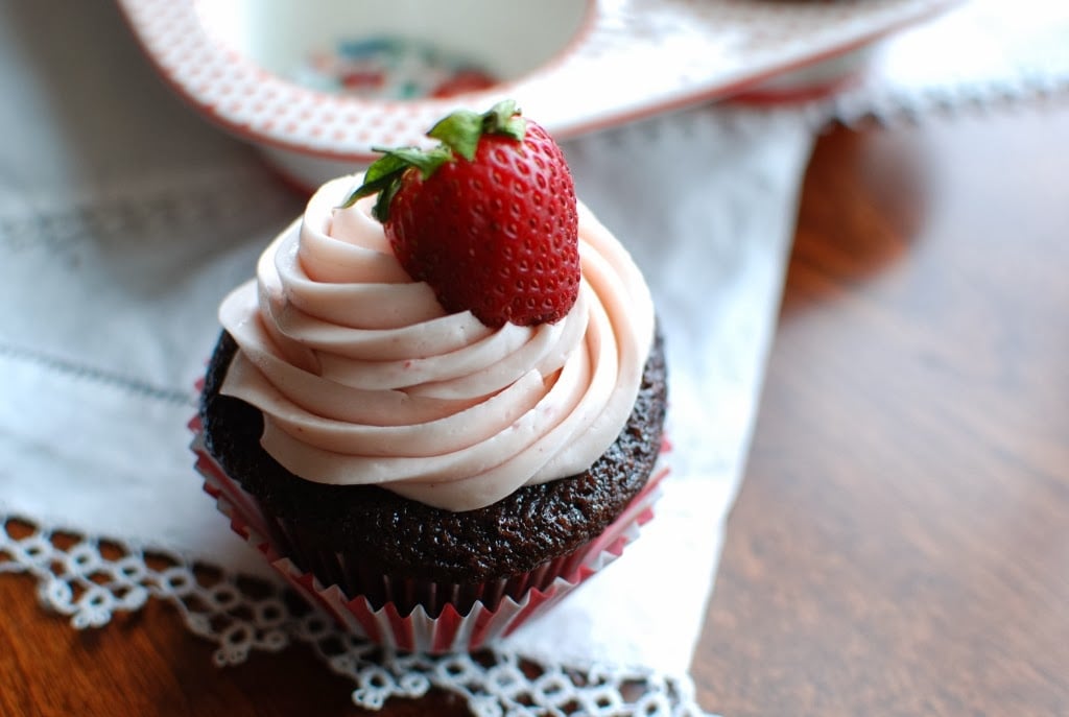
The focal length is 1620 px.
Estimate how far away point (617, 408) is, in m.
0.244
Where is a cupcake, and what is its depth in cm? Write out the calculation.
Location: (441, 389)
Opposite edges: (381, 641), (508, 102)
Size in pixels = √((508 − 381)² + (641 − 102)²) = 554 px
Physical size ≈ 8.1 cm
Distance from the camera = focal length × physical size / size in pixels = 1620 × 8.1 / 554 = 23.7 cm
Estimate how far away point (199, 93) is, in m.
0.302
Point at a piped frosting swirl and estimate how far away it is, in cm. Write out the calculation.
Location: (428, 365)
Opposite edges: (222, 324), (636, 395)
Size in pixels = √((636 − 222)² + (395 − 324)²) = 420 px
Physical size ≈ 6.1 cm
Distance from the camera = focal length × physical size / size in pixels = 1620 × 6.1 / 420 = 23.5 cm
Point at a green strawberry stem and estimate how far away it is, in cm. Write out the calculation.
Location: (446, 150)
Opposite edges: (343, 205), (519, 108)
Size in pixels = √((519 − 343)² + (205 − 108)²) = 201 px
Physical size ≈ 2.7 cm
Distance from the camera = focal length × physical size / size in pixels = 1620 × 2.7 / 201 = 21.8 cm
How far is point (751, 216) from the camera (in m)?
0.336
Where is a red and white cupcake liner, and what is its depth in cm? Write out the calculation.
Location: (420, 619)
Opposite edges: (231, 526), (619, 554)
Size in pixels = √((619 − 231)² + (554 − 526)²) = 389 px
Physical size ≈ 6.2 cm
Distance from the camera = focal length × physical size / size in pixels = 1620 × 6.2 / 389 = 25.8 cm
